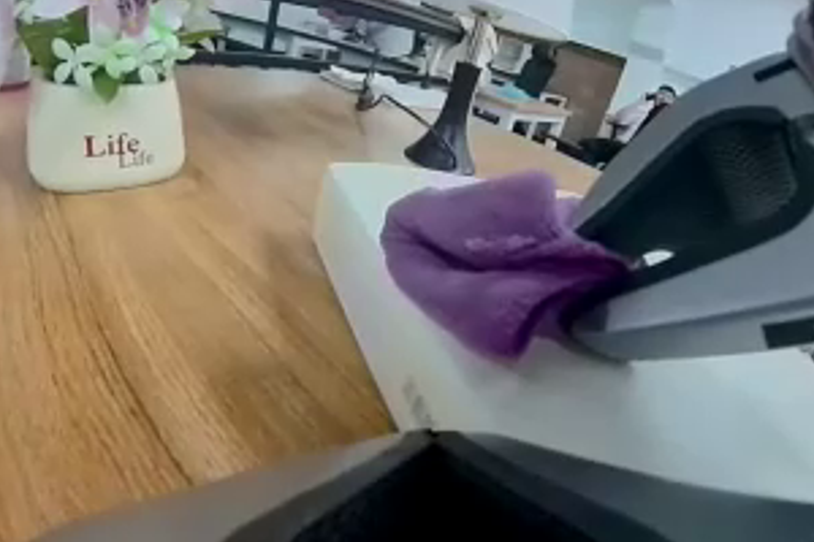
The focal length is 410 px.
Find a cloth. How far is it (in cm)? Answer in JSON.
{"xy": [500, 258], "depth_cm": 12.0}
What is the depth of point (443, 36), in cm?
148.1
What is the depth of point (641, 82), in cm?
405.5
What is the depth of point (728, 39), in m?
3.463
